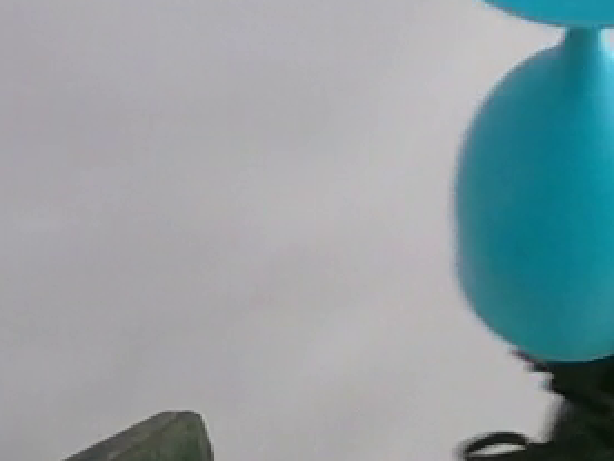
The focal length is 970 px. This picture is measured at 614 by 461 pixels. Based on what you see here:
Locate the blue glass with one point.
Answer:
(577, 199)

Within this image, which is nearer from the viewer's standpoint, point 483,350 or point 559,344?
point 559,344

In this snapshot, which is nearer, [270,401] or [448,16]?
[448,16]

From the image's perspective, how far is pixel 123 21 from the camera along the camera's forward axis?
74.9 centimetres

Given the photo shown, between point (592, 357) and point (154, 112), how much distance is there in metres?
0.497

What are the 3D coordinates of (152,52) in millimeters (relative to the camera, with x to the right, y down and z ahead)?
(-105, -127, 752)

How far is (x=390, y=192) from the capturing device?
30.07 inches

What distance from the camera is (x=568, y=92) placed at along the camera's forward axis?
266 millimetres

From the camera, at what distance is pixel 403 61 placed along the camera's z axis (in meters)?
0.743

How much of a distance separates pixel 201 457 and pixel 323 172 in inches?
24.29

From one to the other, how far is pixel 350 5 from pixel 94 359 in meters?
0.338

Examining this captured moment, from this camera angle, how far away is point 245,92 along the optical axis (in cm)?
75.4

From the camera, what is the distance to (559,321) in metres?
0.308

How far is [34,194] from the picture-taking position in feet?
2.552

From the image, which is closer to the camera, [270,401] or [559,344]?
[559,344]

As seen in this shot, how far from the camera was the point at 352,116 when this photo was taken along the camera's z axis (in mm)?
753

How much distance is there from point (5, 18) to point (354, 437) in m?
0.406

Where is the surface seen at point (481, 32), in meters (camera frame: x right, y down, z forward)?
(0.134, -0.150, 0.736)
